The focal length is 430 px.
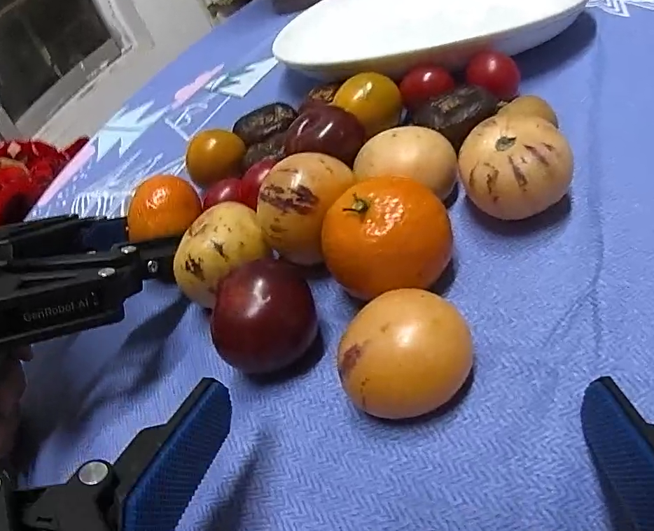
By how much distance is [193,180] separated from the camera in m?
0.246

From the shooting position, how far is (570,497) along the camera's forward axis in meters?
0.087

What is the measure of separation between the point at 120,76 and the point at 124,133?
107.4 centimetres

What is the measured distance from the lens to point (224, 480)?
0.437 feet

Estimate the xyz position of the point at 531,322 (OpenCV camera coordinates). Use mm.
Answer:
(65, 19, 126)

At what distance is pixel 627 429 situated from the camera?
71 millimetres

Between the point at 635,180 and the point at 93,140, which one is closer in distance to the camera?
the point at 635,180

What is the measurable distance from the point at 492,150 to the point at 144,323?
182mm

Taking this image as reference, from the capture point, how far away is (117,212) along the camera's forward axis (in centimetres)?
31.6

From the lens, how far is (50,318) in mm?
132

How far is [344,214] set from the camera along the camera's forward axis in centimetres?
14.1

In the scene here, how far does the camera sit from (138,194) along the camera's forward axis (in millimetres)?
206

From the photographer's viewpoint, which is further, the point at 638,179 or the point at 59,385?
the point at 59,385

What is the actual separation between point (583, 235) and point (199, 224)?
151 millimetres

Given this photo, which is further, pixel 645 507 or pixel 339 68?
pixel 339 68

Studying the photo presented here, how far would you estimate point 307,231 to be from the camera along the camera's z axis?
0.158 meters

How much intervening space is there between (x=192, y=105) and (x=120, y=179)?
11.2 cm

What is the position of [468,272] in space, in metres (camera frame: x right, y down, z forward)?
(0.051, 0.003, 0.150)

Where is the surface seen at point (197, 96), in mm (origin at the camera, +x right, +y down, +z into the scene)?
(-144, -177, 423)

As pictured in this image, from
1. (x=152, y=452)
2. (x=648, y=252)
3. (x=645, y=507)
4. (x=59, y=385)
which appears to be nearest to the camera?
(x=645, y=507)

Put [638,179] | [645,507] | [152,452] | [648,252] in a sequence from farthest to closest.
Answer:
[638,179], [648,252], [152,452], [645,507]

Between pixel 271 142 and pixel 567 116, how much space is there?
6.26 inches

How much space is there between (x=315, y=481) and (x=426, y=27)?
0.328 metres
